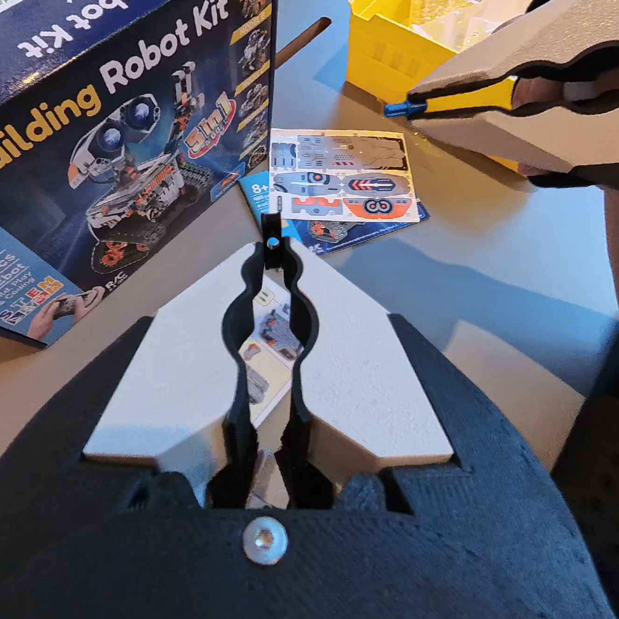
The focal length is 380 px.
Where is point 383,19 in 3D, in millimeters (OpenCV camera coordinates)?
(77, -312, 385)

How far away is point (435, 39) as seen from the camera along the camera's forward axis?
45.9 centimetres

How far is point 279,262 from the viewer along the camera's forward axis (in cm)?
14.3

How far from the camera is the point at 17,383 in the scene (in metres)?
0.332

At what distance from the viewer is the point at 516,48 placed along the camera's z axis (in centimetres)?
12.8

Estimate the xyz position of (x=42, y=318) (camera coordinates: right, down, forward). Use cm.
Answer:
(-23.1, 0.6, 30.4)

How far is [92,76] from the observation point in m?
0.192

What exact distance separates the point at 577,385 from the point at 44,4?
1.672 feet

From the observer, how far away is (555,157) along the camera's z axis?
146 millimetres

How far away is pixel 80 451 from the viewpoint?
64 millimetres

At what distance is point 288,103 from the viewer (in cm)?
46.6

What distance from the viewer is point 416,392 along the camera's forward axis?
7.9 centimetres

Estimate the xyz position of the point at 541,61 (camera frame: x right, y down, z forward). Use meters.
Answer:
(0.079, -0.086, 0.131)

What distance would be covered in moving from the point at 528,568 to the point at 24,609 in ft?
0.210

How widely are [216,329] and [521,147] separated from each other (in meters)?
0.133
